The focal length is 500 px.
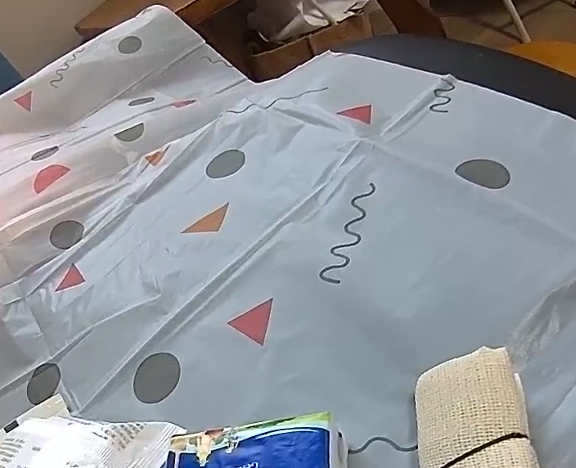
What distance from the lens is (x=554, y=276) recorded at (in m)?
0.21

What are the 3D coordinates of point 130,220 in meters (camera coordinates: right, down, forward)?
(-0.117, -0.013, 0.367)

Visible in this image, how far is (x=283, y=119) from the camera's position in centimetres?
37.0

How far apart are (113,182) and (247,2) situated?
55.5 centimetres

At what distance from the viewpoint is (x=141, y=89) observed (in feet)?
1.92

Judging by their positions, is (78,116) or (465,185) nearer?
(465,185)

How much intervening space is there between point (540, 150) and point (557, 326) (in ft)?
0.38

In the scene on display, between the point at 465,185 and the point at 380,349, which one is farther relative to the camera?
the point at 465,185

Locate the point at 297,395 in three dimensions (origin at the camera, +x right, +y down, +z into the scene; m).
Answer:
(0.005, 0.072, 0.218)

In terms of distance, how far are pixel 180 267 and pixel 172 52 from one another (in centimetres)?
39.7

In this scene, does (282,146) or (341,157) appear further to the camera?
(282,146)

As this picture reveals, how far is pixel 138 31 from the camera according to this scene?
0.60 m

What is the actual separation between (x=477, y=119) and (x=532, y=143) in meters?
0.04

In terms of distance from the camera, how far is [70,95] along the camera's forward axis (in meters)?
0.58

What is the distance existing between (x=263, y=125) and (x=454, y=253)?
0.19 m

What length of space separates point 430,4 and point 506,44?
0.37 metres

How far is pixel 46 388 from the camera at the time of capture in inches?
11.09

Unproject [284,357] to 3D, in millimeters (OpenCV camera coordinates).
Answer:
(-1, 58, 234)

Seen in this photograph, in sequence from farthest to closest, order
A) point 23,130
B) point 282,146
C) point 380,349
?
point 23,130, point 282,146, point 380,349

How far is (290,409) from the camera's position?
214mm

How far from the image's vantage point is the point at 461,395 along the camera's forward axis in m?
0.16

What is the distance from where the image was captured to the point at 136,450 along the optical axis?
19.6cm

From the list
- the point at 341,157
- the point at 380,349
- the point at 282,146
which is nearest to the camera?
the point at 380,349
